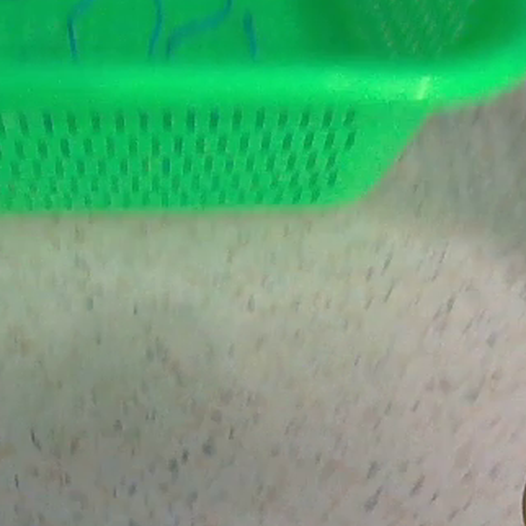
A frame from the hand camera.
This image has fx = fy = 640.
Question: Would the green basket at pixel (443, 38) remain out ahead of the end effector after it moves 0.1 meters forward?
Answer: Yes

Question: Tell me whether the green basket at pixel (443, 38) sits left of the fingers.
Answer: No

